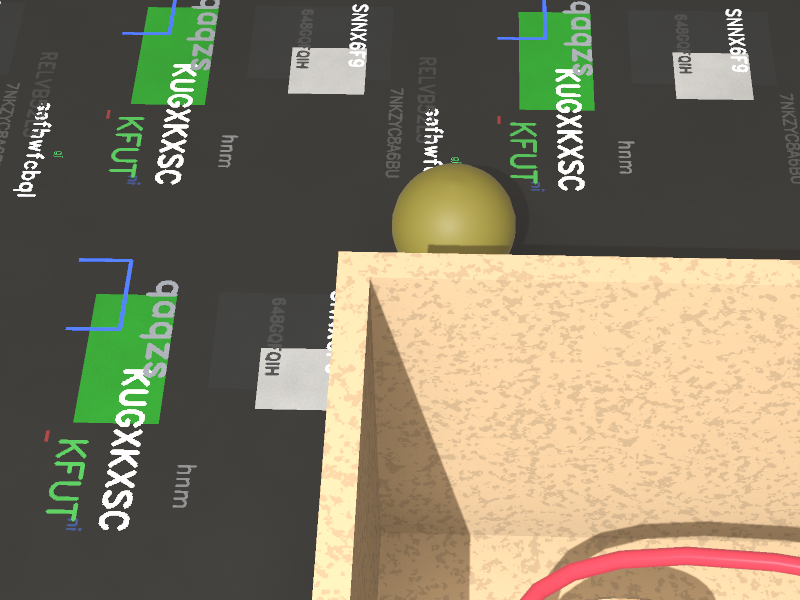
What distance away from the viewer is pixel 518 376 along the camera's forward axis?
668 millimetres

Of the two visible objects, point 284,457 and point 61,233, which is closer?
point 284,457

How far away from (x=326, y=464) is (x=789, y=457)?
0.703ft

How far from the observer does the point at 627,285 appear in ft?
2.050

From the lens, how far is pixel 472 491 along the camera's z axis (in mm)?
729

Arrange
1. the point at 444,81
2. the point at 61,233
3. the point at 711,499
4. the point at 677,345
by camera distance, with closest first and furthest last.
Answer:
the point at 677,345
the point at 711,499
the point at 61,233
the point at 444,81

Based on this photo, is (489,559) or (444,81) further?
(444,81)

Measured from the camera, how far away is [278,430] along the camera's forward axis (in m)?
0.793

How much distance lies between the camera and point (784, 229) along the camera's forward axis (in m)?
0.862

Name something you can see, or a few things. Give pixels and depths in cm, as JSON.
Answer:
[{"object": "ball", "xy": [454, 213], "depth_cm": 80.1}]

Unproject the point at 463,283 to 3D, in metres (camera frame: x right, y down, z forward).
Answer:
(0.022, -0.006, 0.627)

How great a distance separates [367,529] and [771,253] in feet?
0.980

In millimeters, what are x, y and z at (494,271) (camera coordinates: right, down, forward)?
(33, -10, 627)

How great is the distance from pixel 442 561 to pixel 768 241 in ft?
0.771

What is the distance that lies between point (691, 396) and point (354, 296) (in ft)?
0.458

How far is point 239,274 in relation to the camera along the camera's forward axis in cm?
85.0

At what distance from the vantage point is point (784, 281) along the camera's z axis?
0.623 meters

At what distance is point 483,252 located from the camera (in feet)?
2.649
